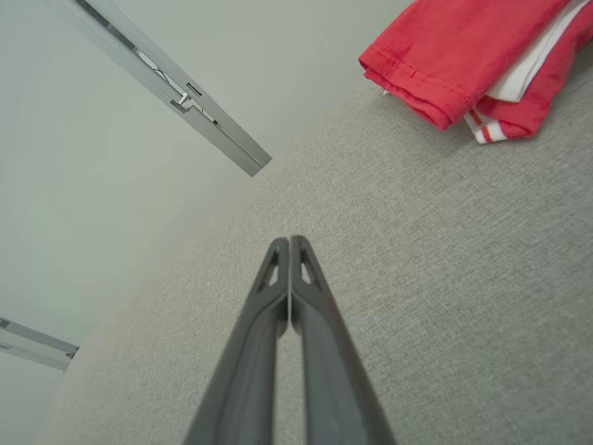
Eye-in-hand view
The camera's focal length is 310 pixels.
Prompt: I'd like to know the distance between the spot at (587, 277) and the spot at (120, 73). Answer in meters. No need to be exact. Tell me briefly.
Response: The spot at (587, 277) and the spot at (120, 73) sit about 0.75 m from each other.

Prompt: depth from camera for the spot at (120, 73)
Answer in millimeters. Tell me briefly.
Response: The spot at (120, 73) has a depth from the camera of 600 mm.

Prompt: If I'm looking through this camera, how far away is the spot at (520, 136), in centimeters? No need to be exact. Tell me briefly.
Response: The depth of the spot at (520, 136) is 18 cm.

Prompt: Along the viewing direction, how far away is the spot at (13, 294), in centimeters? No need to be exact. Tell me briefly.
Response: Looking through the camera, the spot at (13, 294) is about 90 cm away.

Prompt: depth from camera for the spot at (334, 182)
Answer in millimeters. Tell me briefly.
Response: The distance between the lens and the spot at (334, 182) is 283 mm.

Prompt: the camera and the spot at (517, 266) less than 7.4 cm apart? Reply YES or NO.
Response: NO

